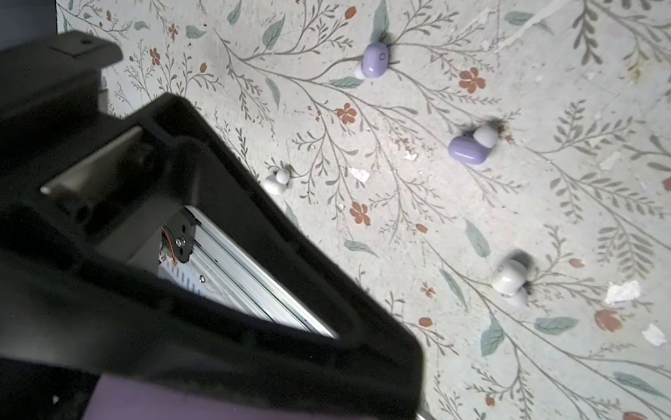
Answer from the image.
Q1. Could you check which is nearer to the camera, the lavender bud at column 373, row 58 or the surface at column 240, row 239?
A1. surface at column 240, row 239

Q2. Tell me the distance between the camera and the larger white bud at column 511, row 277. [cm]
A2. 29.0

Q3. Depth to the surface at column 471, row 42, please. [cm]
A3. 26.8

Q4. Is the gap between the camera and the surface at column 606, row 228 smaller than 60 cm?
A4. Yep.

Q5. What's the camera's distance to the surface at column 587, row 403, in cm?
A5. 30.7

